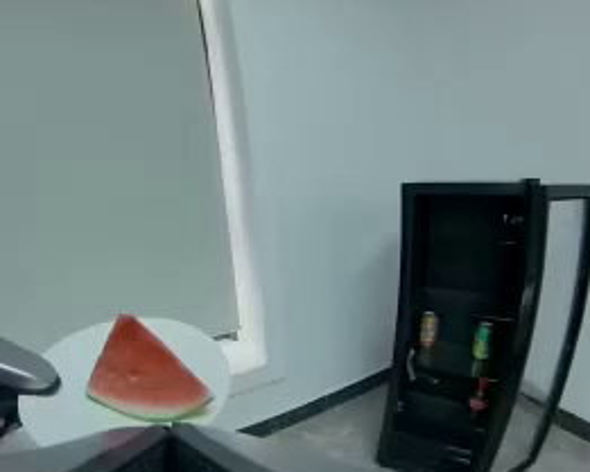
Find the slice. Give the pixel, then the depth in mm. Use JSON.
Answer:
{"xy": [143, 369], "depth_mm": 181}

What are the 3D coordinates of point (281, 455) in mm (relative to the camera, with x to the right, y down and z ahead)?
(-1, 60, 85)

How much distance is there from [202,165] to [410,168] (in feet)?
3.241

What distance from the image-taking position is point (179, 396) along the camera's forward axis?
0.580 ft

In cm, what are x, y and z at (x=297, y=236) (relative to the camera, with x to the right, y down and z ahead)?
(1.0, 0.0, 134.3)

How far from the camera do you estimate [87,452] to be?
0.069 m

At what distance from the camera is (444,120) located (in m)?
1.652

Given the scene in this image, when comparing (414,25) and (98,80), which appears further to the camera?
(414,25)

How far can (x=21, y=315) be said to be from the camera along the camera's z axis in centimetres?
88.6

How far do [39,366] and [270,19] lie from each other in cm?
134.0

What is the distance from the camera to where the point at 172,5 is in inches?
44.50

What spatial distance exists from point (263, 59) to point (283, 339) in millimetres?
1066

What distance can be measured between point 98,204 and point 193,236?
14.89 inches

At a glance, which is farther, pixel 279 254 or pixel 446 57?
pixel 446 57

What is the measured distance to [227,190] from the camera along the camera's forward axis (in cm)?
132.0

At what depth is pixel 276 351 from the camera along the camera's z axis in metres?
1.357

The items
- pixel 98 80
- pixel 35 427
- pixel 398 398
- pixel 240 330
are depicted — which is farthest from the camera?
pixel 240 330

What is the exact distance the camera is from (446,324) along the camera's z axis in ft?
4.238
